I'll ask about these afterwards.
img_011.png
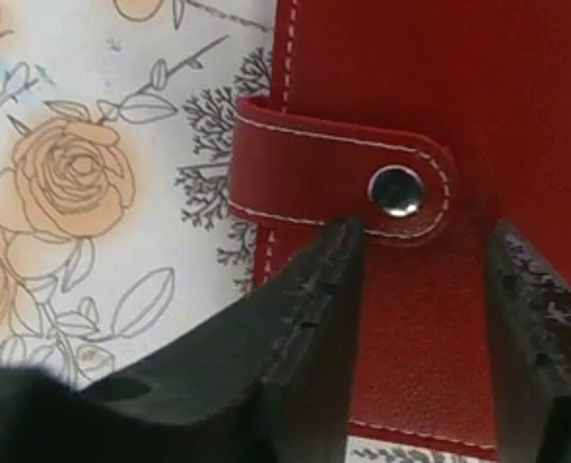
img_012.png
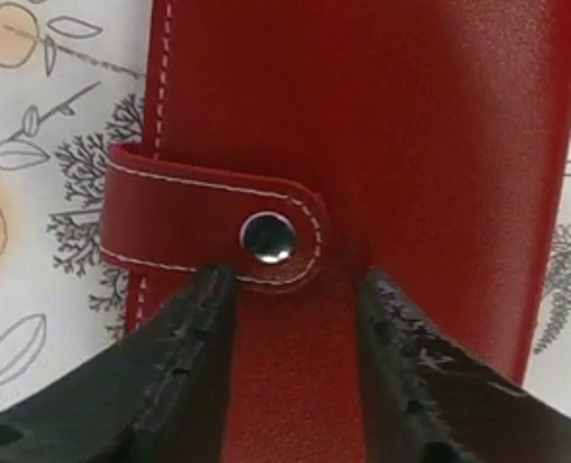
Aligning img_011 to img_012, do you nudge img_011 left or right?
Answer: Left
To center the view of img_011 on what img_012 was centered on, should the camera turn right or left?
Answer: Right
